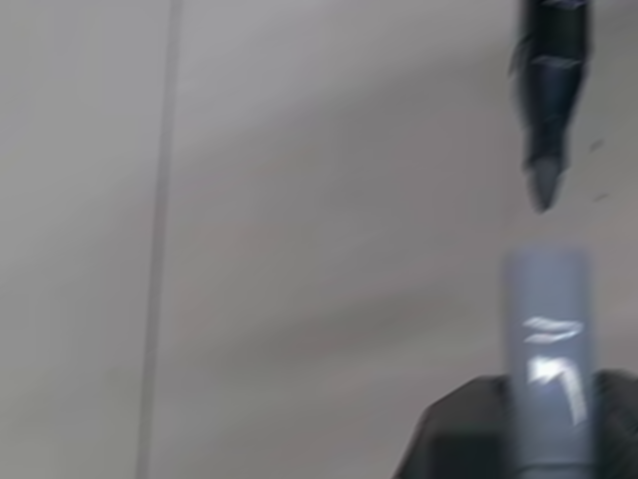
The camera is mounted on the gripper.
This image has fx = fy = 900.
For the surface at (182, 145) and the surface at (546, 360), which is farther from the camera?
The surface at (182, 145).

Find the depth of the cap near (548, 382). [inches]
~3.6 inches.

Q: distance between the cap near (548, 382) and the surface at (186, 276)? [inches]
~7.9 inches.

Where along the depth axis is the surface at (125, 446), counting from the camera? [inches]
~10.1 inches.

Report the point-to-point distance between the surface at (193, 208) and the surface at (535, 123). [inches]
~7.8 inches.

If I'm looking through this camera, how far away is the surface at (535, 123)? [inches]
~4.3 inches.

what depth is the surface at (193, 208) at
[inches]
~11.7 inches.

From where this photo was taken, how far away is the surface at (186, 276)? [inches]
~11.1 inches.

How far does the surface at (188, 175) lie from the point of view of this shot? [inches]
~12.0 inches.

